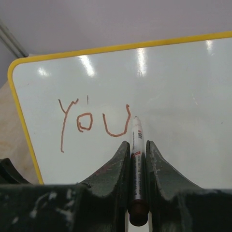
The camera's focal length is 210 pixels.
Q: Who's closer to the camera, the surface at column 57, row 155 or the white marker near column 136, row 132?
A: white marker near column 136, row 132
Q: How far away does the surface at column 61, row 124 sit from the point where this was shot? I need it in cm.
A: 28.2
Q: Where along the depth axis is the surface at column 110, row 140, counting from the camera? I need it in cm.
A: 26.8
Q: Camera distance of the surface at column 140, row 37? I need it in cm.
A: 54.7
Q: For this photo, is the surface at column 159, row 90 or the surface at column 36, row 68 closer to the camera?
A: surface at column 159, row 90
